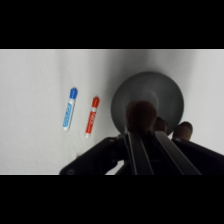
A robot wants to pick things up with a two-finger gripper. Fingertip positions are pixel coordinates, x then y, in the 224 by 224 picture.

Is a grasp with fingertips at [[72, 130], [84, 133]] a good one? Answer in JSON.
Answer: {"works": false, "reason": "finger_hits_object"}

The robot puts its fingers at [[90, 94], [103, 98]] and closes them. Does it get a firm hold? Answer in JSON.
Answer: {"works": false, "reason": "slips"}

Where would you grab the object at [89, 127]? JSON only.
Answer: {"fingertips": [[85, 115], [98, 119]]}

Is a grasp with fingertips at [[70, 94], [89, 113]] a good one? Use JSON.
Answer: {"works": false, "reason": "finger_hits_object"}

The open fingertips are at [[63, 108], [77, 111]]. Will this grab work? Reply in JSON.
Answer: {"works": true}

